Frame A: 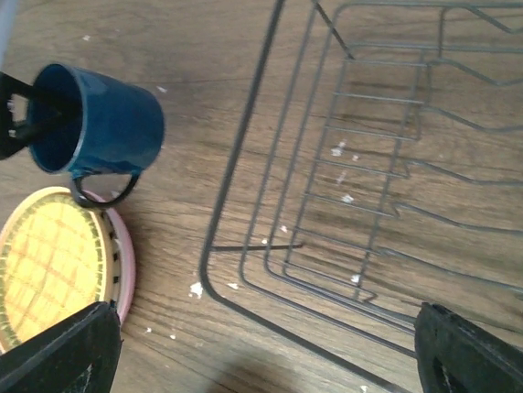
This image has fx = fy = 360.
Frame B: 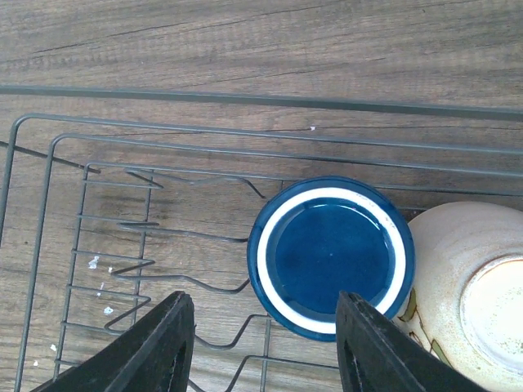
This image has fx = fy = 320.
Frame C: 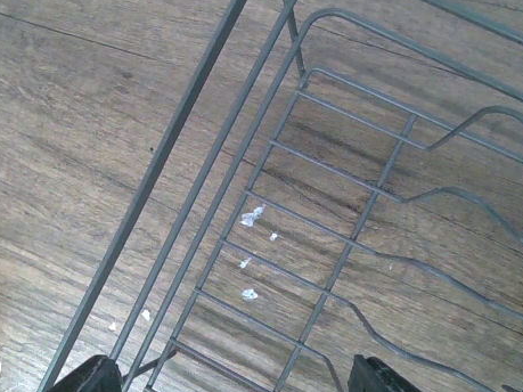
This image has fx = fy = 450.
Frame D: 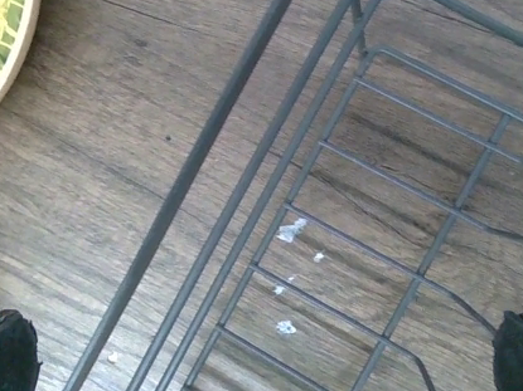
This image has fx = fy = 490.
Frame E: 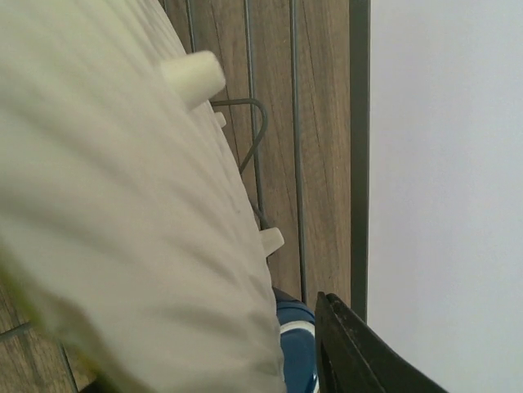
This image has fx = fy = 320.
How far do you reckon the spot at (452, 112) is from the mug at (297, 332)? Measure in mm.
~247 millimeters.
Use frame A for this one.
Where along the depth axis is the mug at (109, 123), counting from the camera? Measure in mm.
~278 millimeters.
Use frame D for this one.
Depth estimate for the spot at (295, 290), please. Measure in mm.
~207 millimeters.
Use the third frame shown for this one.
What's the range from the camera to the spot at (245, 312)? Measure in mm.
~255 millimeters.
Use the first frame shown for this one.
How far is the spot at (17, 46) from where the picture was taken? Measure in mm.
~586 millimeters.
